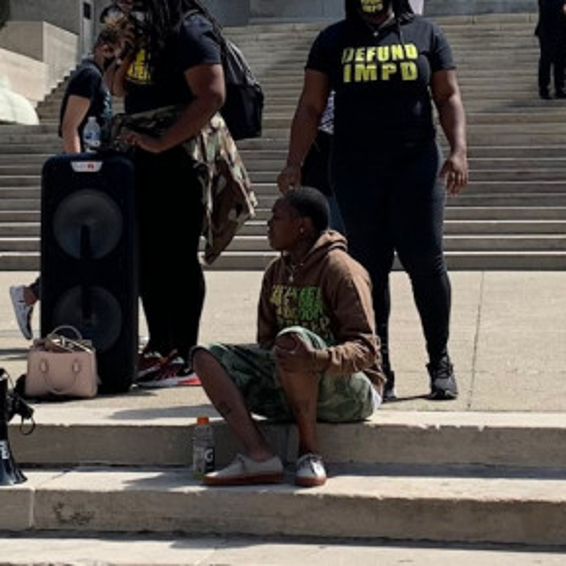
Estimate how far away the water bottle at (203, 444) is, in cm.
519.5
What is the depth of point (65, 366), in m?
5.980
